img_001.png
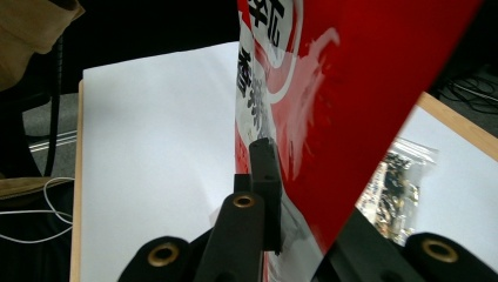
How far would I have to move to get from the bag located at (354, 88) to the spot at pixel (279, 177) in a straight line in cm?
4.1 cm
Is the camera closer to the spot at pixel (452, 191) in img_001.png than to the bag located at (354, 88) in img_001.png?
no
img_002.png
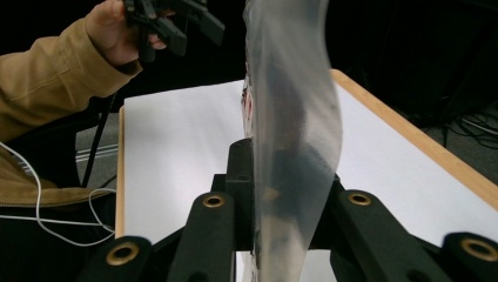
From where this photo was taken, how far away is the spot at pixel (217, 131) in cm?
49.1 cm
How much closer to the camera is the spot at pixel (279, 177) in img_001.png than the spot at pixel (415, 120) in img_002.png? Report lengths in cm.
149.3 cm
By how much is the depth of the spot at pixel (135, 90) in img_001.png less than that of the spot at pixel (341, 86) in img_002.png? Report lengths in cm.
20.6 cm
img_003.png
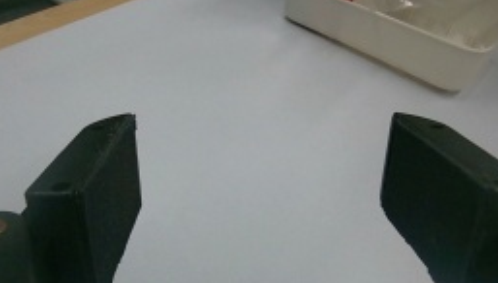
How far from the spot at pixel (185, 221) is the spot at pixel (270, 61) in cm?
21.3 cm
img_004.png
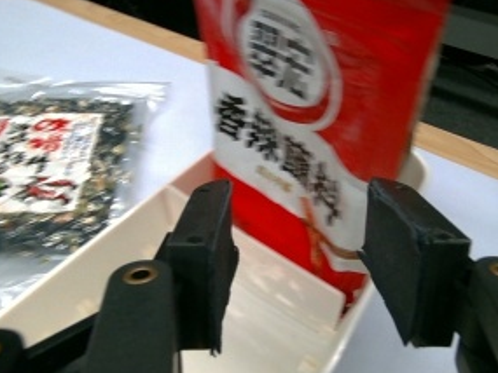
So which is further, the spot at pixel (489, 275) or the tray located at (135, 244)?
the tray located at (135, 244)
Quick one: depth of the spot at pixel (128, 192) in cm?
30.1 cm
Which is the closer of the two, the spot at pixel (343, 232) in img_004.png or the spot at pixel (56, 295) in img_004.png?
the spot at pixel (343, 232) in img_004.png
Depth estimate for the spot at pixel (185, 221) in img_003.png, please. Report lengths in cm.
26.7 cm
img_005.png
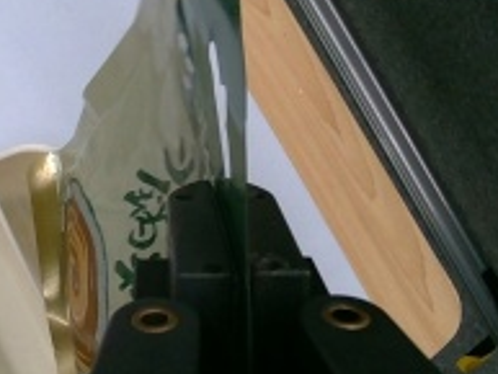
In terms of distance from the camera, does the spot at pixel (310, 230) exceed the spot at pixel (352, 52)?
no
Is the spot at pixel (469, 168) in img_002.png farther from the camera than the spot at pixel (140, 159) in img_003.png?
yes
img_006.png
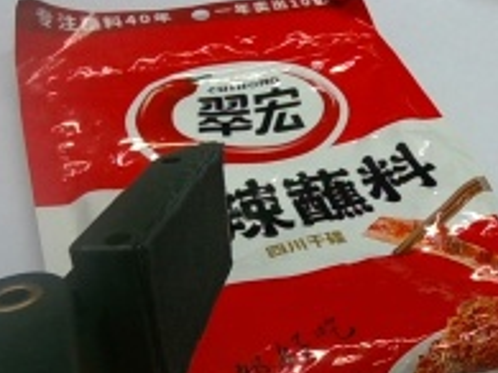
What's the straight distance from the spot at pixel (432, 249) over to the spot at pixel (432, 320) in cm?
3.3 cm
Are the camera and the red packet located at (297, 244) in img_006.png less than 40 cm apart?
yes
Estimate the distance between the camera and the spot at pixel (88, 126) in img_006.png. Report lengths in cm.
22.2 cm
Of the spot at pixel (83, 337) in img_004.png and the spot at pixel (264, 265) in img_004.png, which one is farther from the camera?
the spot at pixel (264, 265) in img_004.png
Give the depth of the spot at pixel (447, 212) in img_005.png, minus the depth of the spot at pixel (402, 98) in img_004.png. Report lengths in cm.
119.4 cm
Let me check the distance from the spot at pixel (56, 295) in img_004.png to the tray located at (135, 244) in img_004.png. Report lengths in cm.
5.3 cm
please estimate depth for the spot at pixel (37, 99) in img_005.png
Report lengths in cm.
28.3 cm
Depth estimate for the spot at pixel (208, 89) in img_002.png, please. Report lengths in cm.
60.9 cm
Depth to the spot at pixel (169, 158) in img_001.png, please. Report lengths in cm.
33.9 cm
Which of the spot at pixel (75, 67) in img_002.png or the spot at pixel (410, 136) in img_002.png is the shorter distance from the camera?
the spot at pixel (75, 67) in img_002.png
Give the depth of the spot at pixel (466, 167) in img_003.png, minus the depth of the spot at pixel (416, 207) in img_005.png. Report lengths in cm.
-121.3 cm
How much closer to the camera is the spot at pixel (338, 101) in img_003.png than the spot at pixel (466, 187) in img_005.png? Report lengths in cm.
97.9 cm
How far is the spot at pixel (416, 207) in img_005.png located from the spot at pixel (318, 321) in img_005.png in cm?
127.2 cm
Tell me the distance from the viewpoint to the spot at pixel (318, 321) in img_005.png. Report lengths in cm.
7.2 cm
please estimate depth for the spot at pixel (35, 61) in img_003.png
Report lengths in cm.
37.4 cm
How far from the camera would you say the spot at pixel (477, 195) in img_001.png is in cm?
30.1 cm
